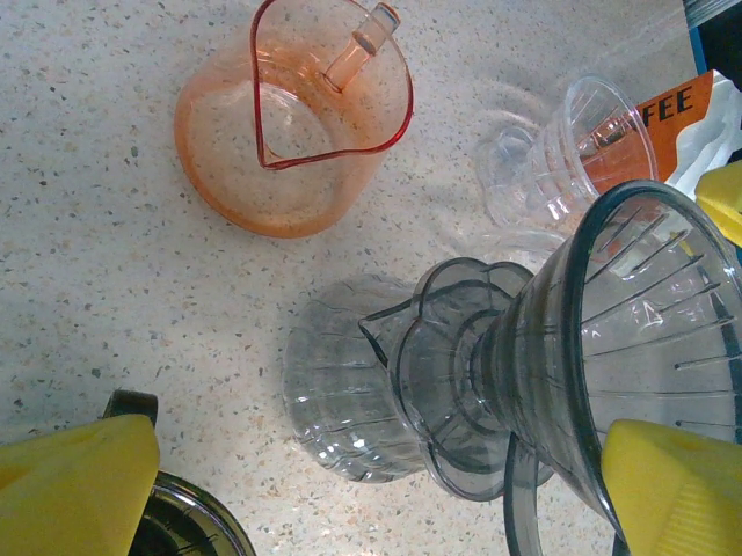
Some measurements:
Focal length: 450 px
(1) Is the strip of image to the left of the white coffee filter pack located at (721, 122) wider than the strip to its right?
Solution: yes
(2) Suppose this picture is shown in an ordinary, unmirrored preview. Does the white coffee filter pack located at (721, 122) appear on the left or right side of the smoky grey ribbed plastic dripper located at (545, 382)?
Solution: right
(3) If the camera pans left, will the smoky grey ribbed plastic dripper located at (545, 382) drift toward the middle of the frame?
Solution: no
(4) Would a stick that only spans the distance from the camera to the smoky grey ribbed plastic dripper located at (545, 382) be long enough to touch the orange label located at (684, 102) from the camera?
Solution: no
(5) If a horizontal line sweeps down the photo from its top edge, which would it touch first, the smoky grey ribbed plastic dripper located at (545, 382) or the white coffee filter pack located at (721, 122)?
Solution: the white coffee filter pack
